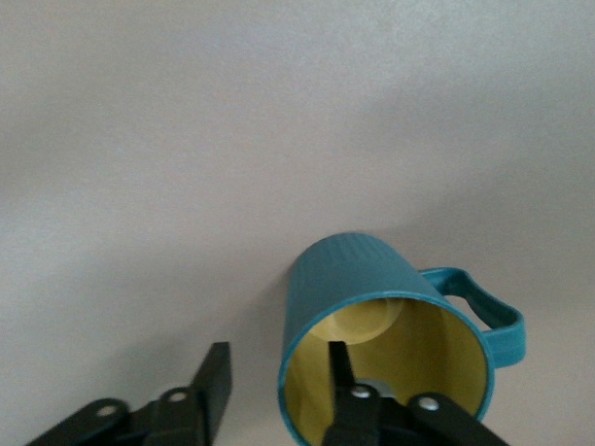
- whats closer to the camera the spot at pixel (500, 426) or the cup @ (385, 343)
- the cup @ (385, 343)
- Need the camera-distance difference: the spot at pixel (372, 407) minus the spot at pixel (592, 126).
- about -10.4 centimetres
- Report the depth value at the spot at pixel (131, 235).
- about 21.7 centimetres
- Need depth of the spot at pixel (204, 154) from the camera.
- about 20.8 centimetres
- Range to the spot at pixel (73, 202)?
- about 21.2 centimetres
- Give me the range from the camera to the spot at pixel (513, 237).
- about 22.5 centimetres
